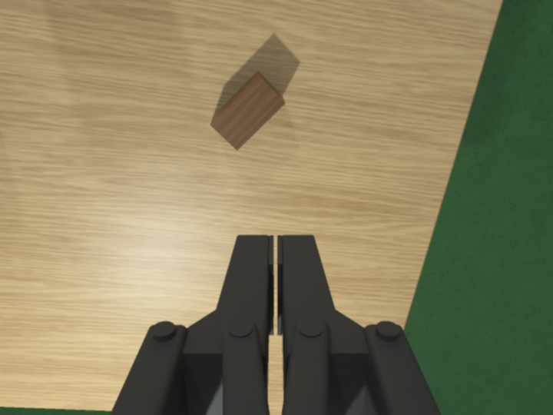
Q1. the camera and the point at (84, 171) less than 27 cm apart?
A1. No.

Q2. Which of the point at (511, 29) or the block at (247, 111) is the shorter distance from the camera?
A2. The block at (247, 111).

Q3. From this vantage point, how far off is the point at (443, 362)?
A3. 144.7 cm.

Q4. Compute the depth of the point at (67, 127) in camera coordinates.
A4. 32.4 cm.

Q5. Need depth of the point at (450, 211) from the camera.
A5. 122.1 cm.

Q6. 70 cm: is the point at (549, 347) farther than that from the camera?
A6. Yes.

